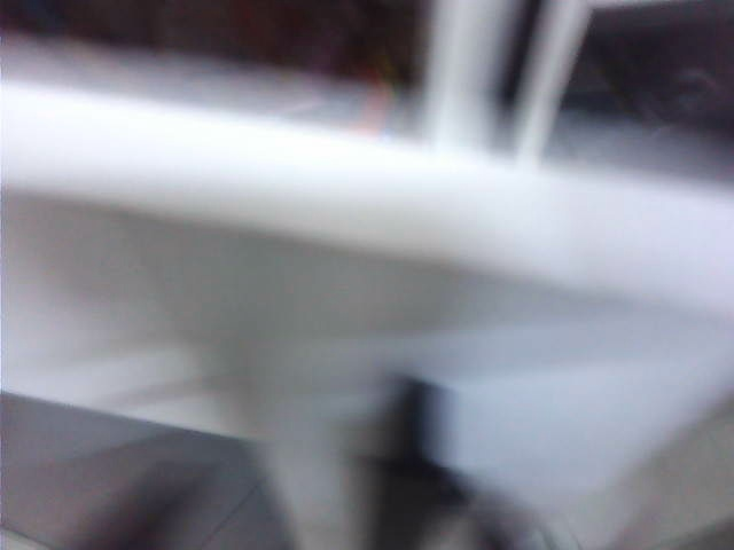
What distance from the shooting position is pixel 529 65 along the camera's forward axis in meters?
0.248

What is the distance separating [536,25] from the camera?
9.12 inches

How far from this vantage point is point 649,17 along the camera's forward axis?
25.1 centimetres
